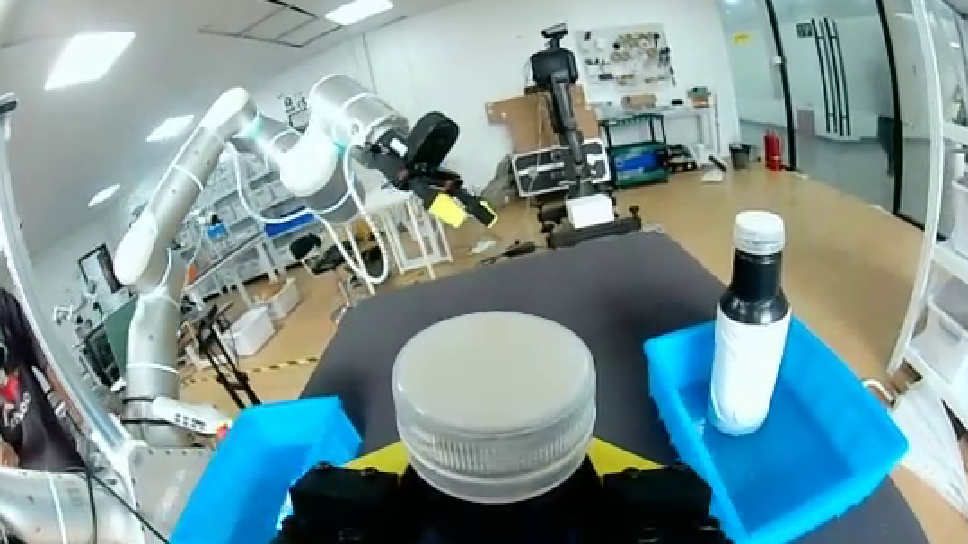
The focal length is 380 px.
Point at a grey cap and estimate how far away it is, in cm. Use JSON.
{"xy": [496, 404], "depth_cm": 7.2}
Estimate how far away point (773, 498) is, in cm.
23.0
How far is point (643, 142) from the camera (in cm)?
387.2
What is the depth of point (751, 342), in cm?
24.8
